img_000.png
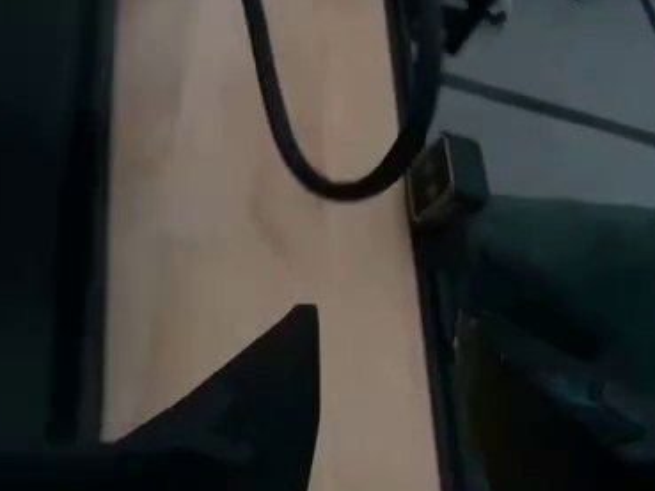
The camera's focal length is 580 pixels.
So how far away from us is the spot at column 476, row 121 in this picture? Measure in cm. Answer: 184.6
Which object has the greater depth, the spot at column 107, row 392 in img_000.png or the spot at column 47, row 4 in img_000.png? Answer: spot at column 47, row 4 in img_000.png
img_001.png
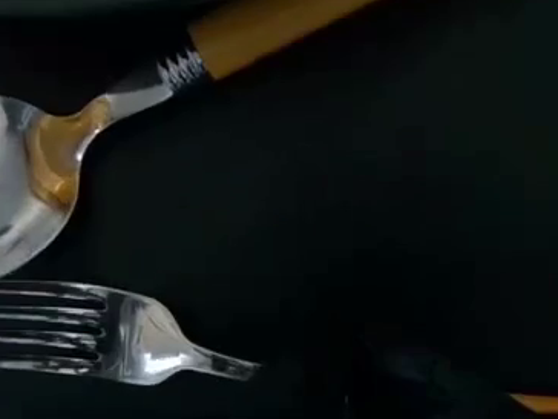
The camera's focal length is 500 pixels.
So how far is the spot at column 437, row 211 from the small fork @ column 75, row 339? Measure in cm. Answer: 8.8
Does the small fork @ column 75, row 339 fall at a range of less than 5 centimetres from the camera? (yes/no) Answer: no
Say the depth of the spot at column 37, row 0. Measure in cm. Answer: 10.9
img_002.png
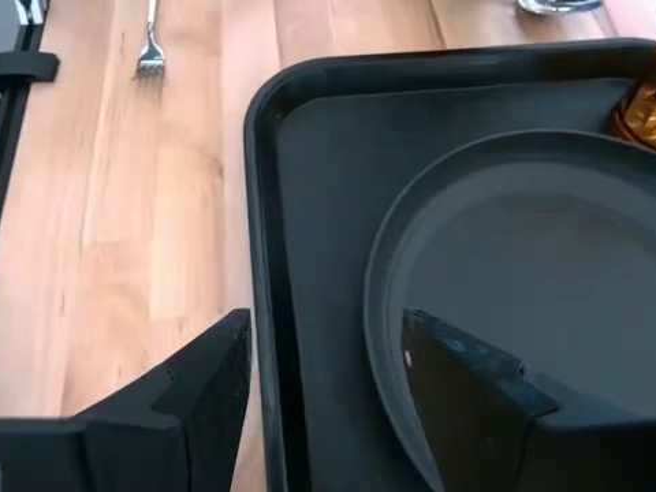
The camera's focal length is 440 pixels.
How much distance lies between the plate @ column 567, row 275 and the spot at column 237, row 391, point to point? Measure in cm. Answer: 26.3
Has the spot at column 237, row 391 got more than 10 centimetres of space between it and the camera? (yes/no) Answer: no
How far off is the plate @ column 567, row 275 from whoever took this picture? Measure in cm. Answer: 28.9
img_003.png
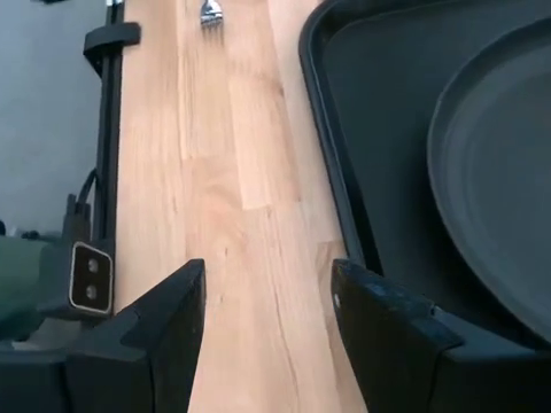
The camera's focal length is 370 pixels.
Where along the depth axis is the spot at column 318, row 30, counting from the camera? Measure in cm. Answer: 32.8
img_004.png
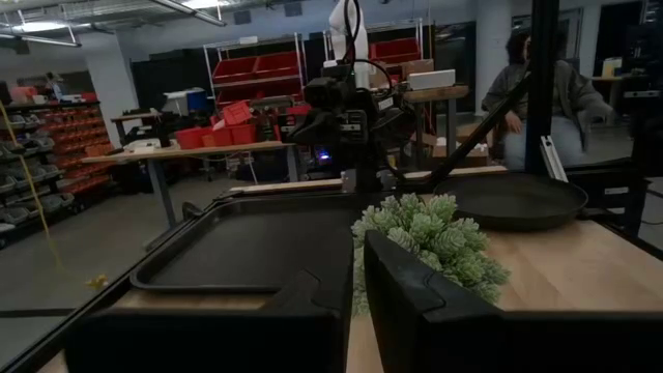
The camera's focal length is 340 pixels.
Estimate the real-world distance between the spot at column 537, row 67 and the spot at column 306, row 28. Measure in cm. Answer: 466.5
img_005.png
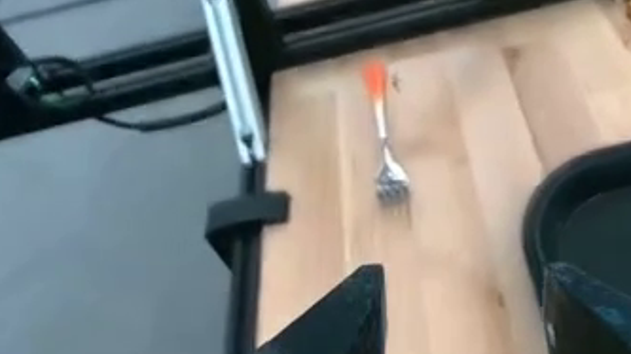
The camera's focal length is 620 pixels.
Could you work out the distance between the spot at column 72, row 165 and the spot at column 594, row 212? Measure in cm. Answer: 198.9
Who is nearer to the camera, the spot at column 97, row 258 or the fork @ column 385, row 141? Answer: fork @ column 385, row 141
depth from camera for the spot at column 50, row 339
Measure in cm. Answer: 162.8
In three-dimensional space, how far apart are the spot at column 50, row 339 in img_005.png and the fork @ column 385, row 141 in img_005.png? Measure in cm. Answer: 141.8
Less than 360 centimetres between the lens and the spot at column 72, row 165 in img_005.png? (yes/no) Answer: yes
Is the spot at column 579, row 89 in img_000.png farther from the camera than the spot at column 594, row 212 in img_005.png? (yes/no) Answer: yes
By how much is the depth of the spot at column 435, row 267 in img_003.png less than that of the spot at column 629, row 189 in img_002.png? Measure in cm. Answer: 5.4
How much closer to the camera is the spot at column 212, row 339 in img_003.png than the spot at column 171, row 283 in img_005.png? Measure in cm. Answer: 136.9
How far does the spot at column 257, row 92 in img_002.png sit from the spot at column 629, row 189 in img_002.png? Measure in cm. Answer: 26.1
